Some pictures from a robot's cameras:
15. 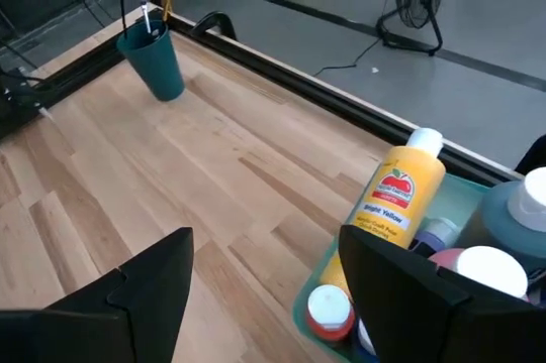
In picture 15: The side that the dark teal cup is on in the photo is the left.
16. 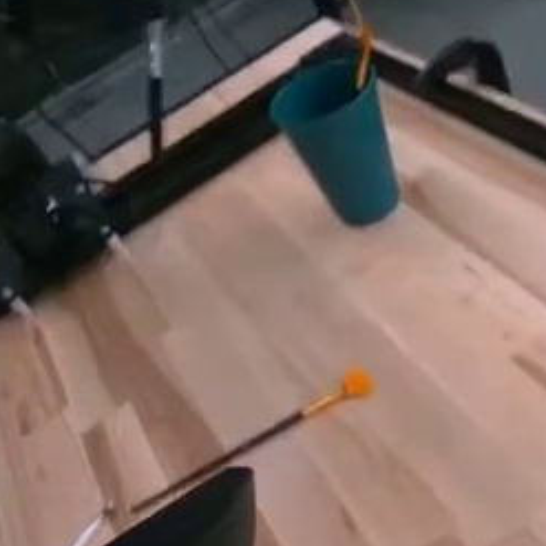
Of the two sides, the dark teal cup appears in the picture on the right.
